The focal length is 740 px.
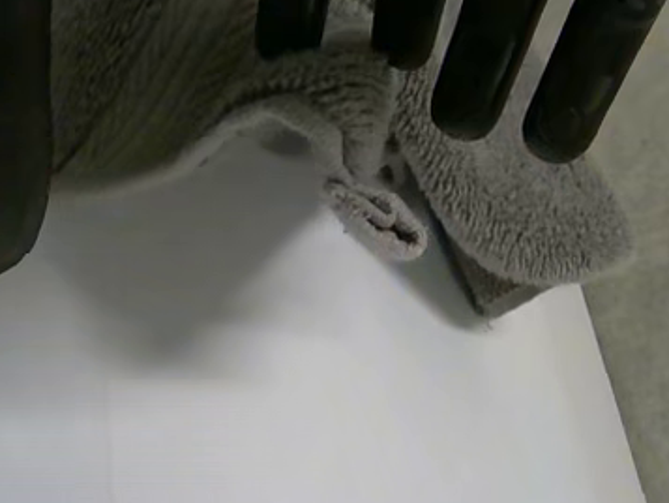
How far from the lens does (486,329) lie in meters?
0.460

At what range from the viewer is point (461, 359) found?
0.425 meters

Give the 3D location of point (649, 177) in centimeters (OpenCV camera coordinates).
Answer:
(26.9, -6.4, 63.8)

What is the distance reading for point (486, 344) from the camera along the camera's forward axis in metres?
0.453

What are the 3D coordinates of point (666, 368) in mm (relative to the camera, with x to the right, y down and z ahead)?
(265, 93, 603)

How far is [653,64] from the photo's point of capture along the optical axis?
2.147 ft

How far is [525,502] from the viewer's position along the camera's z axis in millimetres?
420

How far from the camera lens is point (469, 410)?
0.408 metres

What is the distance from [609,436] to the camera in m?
0.568

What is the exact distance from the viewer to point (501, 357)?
46.2cm

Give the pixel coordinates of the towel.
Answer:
(165, 36)
